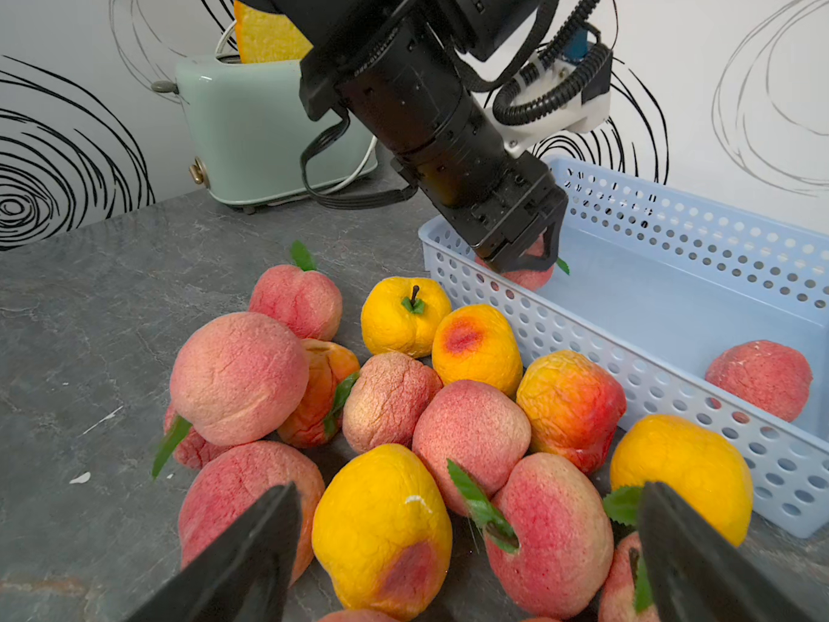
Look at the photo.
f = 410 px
Work out where to send the fingers, relative to themselves, to reach the leaf at pixel x=487, y=518. Give it in millimeters.
8 right, 107 down, 68 forward
To center the gripper on the blue basket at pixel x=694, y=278, go left or right?
right
what sideways move puts the gripper in line with the orange peach at pixel x=572, y=399? Give it in millimeters.
61 right
Depth estimate for the orange peach at pixel x=572, y=399, please. Give it in millimeters. Number only.
247
